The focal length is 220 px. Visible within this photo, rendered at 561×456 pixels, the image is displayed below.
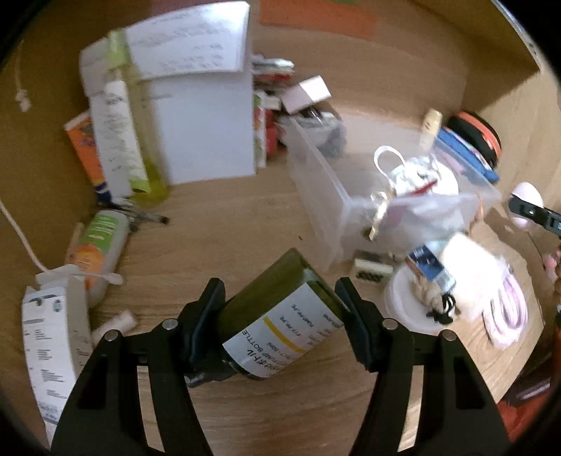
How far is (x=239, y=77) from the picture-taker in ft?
0.610

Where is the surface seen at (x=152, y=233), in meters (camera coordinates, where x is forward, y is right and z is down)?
(0.203, -0.138, 0.007)

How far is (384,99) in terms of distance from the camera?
1.143 ft

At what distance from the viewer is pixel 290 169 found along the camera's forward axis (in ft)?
0.907

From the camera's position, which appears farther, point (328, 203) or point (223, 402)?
point (328, 203)

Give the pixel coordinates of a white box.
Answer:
(49, 337)

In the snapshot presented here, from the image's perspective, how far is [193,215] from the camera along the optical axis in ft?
0.738

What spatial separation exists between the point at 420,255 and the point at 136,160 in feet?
0.951

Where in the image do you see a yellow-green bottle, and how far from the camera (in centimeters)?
(140, 140), 18.6 centimeters

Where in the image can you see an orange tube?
(86, 149)

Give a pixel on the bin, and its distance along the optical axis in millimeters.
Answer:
[326,196], 159 millimeters

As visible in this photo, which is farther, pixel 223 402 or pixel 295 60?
pixel 295 60

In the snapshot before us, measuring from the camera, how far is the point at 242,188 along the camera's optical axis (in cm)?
26.1

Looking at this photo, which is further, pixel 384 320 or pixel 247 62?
pixel 247 62

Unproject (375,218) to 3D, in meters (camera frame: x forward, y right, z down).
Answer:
(0.142, 0.067, -0.007)

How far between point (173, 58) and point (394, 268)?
0.272 m

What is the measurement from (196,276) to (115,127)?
0.585ft

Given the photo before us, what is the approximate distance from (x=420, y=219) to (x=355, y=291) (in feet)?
0.380

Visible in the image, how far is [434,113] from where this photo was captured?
1.085 ft

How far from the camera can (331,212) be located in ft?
0.498

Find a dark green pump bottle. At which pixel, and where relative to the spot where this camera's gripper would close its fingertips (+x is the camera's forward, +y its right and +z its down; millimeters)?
[281,316], offset (-55, 0, -2)

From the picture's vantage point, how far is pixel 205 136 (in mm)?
232
